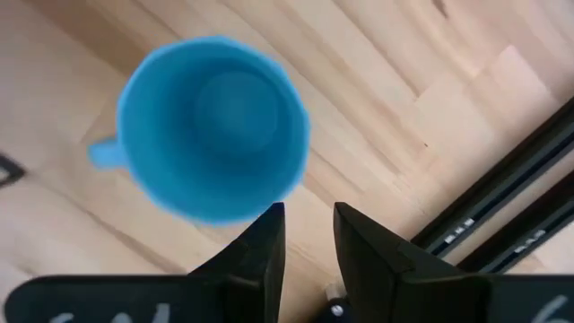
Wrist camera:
Which horizontal and vertical shift centers the end effector on the bright blue mug seen at <213, 126>, in cm? Left 6.6 centimetres; up 0.2 centimetres
What's the approach-axis offset to the bright blue mug seen at <213, 126> from the fingertips, in cm? 12.9 centimetres
